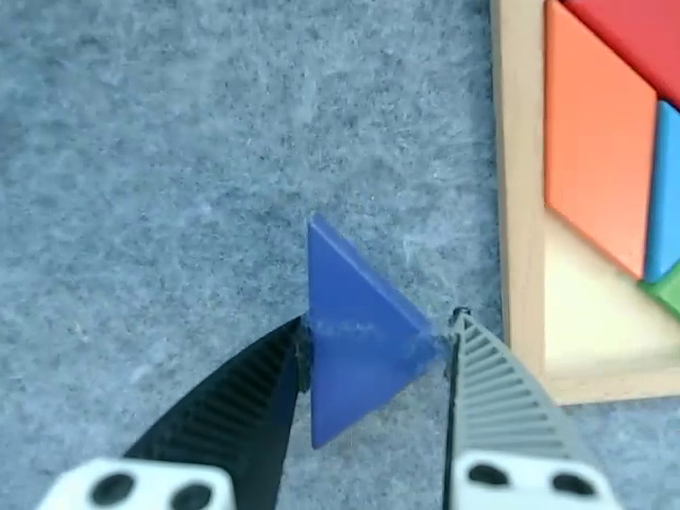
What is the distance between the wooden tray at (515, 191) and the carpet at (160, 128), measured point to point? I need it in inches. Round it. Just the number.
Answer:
4
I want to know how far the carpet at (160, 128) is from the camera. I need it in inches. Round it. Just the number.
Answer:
5
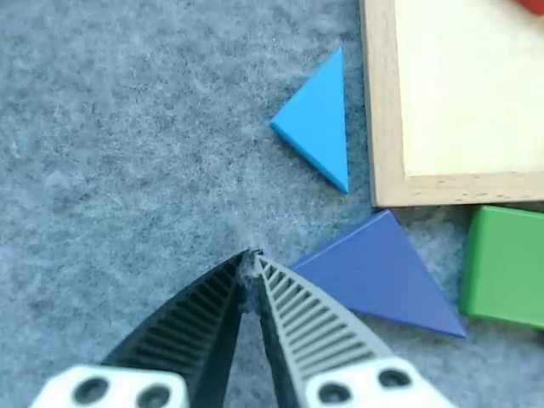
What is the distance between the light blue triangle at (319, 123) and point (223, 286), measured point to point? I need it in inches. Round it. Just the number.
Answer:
2
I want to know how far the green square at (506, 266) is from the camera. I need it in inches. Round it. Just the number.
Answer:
4
